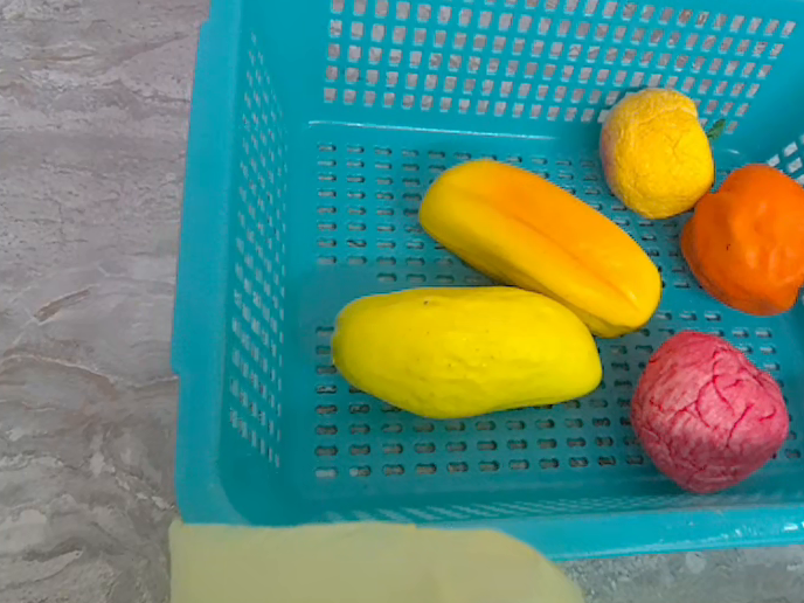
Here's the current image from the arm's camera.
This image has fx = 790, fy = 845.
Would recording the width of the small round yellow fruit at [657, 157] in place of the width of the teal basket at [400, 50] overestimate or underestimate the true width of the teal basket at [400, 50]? underestimate
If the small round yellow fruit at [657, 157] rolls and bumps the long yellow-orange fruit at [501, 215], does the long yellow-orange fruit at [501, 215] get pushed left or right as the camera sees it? left
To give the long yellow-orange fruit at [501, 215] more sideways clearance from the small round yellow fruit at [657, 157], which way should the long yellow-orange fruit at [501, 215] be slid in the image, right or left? left
